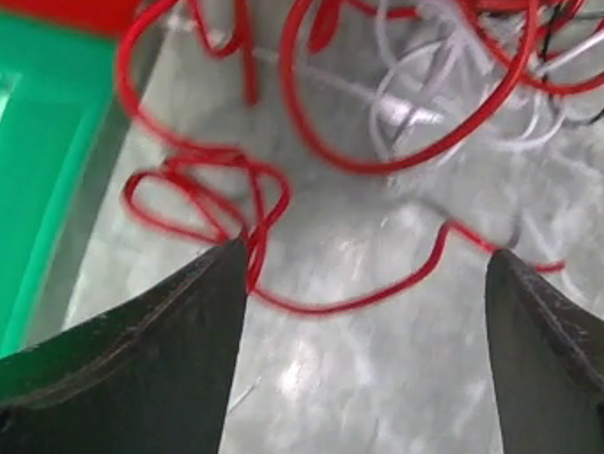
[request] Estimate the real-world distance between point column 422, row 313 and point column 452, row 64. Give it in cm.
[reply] 7.8
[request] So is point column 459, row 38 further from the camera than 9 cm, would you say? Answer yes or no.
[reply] yes
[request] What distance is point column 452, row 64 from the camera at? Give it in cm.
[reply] 19.7
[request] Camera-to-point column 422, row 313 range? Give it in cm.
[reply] 22.1
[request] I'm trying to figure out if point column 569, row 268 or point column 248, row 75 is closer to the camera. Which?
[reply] point column 248, row 75
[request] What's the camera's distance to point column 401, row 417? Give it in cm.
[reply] 23.1
